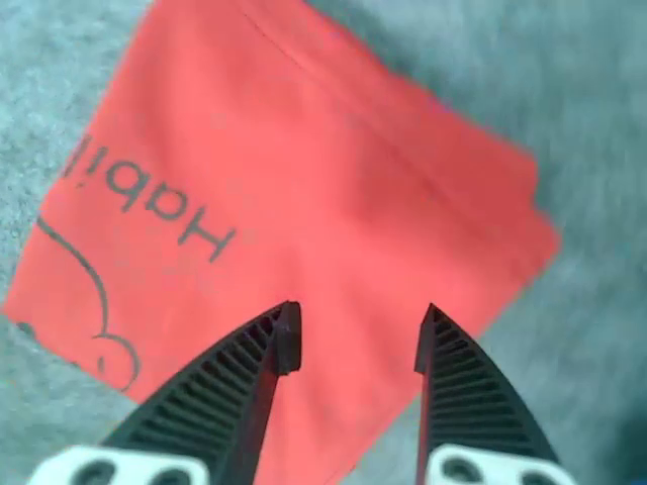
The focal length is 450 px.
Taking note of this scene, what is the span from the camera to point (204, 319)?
194mm

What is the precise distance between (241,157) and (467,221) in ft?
0.30

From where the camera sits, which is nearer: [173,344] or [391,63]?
[391,63]

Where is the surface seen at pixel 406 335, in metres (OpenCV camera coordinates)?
(0.030, 0.038, 0.187)

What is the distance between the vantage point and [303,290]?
187mm

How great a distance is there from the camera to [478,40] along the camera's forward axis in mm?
161

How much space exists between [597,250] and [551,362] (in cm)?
4.8

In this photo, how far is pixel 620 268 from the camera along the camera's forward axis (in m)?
0.17

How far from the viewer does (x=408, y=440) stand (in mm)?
198

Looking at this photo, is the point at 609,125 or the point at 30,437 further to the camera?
the point at 30,437

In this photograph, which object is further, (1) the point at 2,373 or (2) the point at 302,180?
(1) the point at 2,373

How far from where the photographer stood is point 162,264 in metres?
0.19

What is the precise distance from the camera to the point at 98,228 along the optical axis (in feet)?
0.62

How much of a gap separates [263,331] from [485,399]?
2.22 inches

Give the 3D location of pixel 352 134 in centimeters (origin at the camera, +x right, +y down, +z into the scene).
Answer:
(0.7, -4.1, 17.2)

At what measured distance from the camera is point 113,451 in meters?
0.07

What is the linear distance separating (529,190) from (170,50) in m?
0.14
